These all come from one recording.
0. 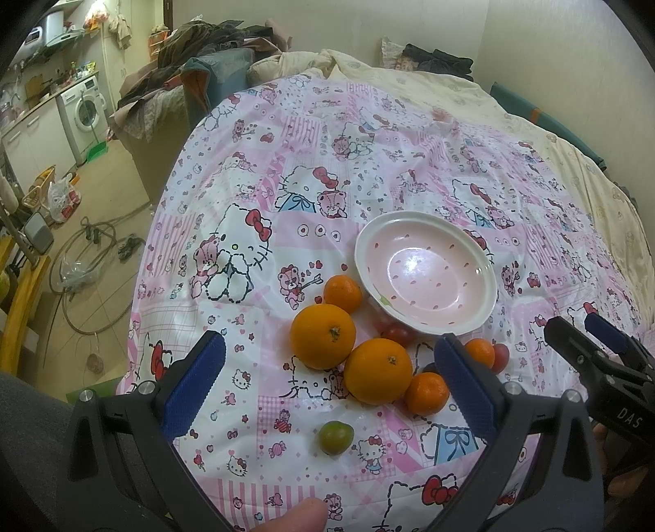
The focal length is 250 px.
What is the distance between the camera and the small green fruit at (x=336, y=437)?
6.7 inches.
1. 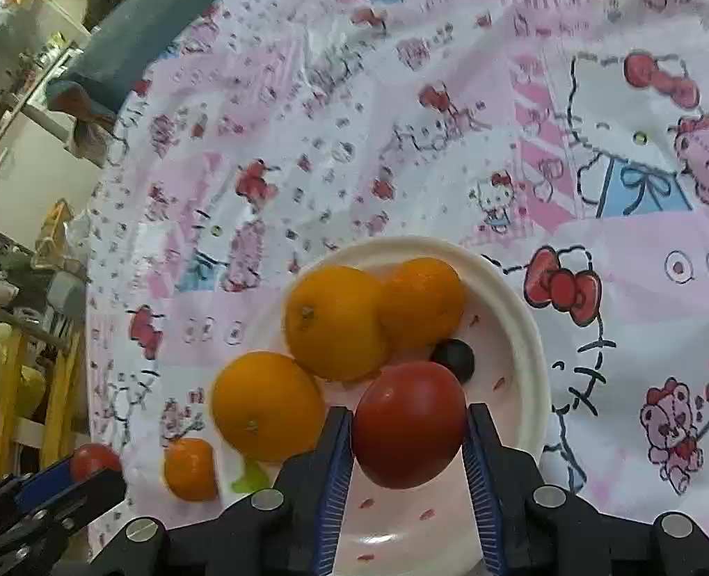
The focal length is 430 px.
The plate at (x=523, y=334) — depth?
7.1 inches.
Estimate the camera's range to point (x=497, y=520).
2.6 inches.
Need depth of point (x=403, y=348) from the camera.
8.6 inches.
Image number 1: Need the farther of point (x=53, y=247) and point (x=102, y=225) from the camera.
Point (x=53, y=247).
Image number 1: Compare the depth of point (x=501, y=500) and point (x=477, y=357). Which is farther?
Point (x=477, y=357).
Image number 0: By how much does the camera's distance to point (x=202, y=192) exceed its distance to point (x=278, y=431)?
6.9 inches.
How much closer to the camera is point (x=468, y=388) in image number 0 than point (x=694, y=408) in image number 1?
2.5 inches.
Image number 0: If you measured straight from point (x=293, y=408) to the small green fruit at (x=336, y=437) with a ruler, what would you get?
1.8 inches.
